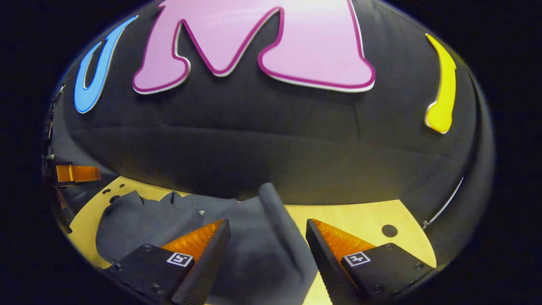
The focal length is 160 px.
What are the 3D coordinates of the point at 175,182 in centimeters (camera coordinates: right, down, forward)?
(-24.5, 8.7, 33.2)

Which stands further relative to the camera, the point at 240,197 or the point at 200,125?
the point at 240,197

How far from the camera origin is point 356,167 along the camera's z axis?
26.5cm

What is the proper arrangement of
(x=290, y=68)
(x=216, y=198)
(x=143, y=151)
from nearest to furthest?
(x=290, y=68) < (x=143, y=151) < (x=216, y=198)

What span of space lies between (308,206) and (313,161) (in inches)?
7.23

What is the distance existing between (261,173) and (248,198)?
0.361 feet

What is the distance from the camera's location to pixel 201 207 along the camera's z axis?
317 millimetres

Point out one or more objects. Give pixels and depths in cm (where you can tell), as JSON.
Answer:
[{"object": "dark grey garment", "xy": [258, 263]}, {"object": "pale wooden counter", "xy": [367, 220], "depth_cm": 30.6}]

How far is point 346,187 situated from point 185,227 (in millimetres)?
376

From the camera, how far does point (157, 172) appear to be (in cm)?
30.9

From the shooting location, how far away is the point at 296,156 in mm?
251

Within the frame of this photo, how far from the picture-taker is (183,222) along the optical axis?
0.262 meters

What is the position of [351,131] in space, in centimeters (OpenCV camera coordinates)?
(12.6, -3.8, 21.3)

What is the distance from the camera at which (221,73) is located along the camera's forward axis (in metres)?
0.154

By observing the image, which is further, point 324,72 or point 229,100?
point 229,100

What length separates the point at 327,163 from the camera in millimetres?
261

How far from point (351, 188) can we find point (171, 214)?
428mm

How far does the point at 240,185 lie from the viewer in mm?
314
